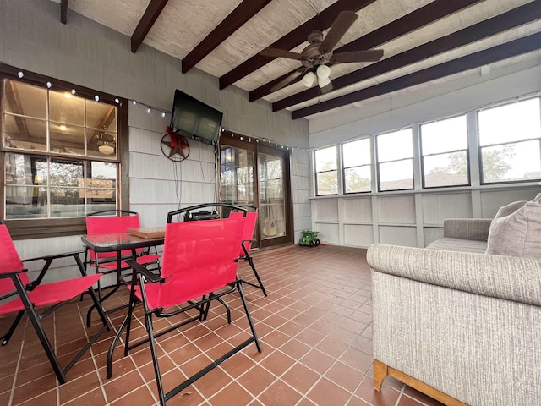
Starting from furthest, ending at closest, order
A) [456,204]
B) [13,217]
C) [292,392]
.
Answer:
[456,204] → [13,217] → [292,392]

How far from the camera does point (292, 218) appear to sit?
562 cm

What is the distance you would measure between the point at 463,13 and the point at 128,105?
4.67 m

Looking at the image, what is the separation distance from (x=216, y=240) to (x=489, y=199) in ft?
16.1

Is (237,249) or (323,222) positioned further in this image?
(323,222)

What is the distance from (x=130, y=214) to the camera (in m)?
2.96

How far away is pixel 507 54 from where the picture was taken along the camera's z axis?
3.26m

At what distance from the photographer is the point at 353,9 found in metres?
2.48

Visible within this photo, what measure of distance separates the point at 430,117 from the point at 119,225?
5754mm

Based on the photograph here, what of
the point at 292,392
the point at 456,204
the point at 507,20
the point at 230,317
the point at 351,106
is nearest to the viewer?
the point at 292,392

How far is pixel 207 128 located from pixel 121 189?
5.23 feet

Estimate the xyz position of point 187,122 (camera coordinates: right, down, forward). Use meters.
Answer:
(-1.28, -1.24, 3.30)

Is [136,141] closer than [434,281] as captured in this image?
No

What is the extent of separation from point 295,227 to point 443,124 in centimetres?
385

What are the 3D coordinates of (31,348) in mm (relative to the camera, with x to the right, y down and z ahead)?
(-1788, 1092, 1604)

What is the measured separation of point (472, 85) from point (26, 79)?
666 cm

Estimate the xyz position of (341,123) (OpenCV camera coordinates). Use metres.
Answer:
(1.85, -2.07, 5.61)

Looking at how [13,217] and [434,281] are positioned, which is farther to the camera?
[13,217]

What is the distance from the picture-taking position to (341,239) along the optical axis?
18.4 feet

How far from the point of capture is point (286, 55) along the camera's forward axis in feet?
8.52

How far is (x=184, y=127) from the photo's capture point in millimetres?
3275

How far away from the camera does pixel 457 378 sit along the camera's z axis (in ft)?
3.10

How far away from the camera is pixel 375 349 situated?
118 centimetres
